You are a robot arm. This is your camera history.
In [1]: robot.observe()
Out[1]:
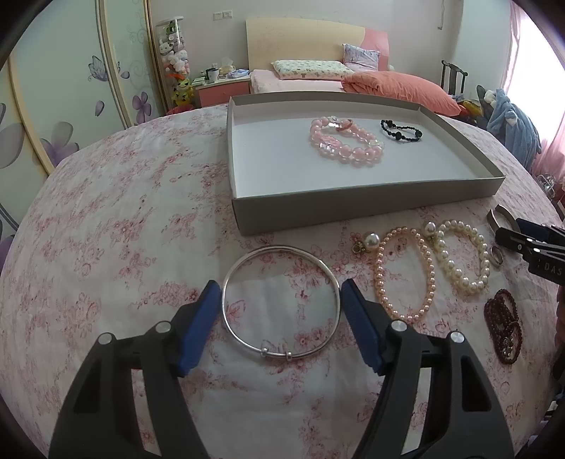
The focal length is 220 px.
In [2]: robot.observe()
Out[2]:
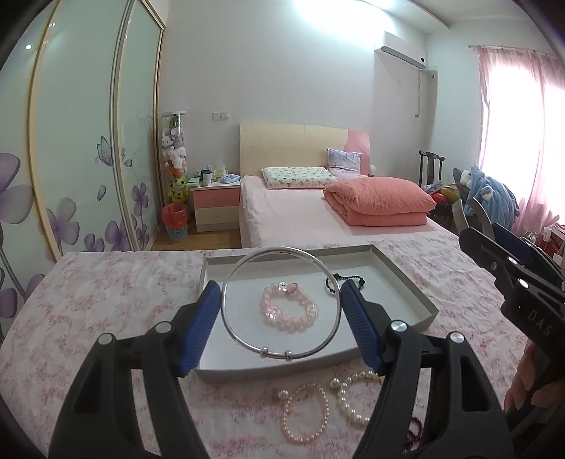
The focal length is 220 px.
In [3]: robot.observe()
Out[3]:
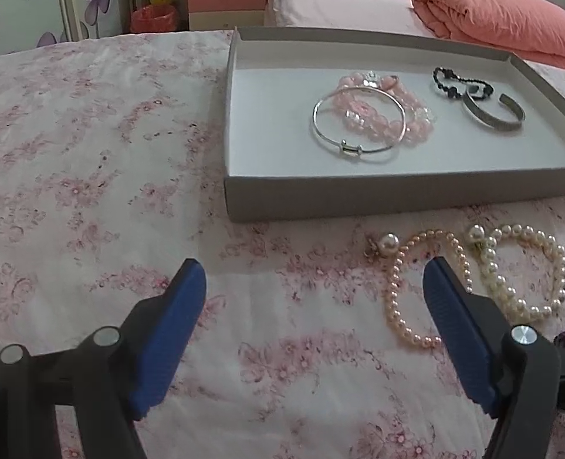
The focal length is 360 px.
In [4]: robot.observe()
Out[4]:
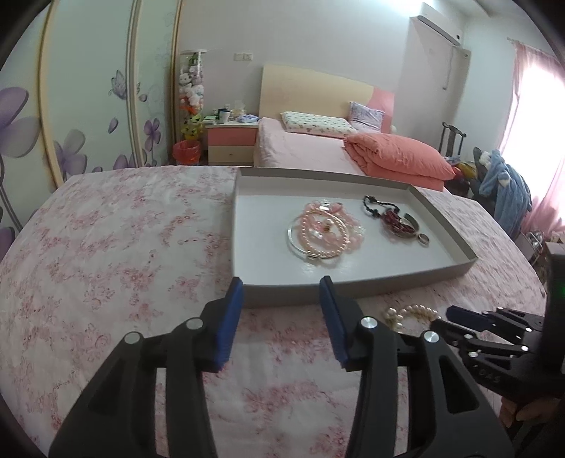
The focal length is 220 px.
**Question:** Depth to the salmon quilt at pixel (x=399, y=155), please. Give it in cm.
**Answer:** 109.7

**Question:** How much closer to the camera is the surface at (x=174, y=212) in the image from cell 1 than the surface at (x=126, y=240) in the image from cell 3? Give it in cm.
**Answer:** 2.9

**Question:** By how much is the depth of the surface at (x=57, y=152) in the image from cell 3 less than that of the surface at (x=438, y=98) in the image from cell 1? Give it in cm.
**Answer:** 65.9

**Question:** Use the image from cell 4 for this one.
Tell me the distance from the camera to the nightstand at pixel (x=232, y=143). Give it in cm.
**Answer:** 180.0

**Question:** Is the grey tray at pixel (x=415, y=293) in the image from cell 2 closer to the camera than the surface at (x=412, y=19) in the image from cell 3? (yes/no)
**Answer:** Yes

